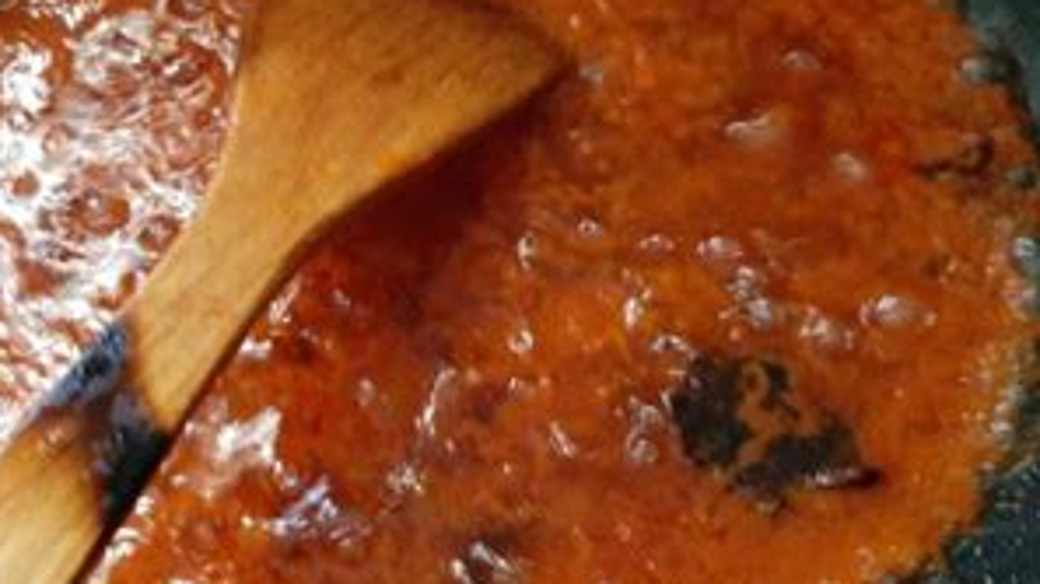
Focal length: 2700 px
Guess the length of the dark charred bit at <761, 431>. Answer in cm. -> Estimated 3.5 centimetres.
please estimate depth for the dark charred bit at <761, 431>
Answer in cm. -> Estimated at 43.8 centimetres.
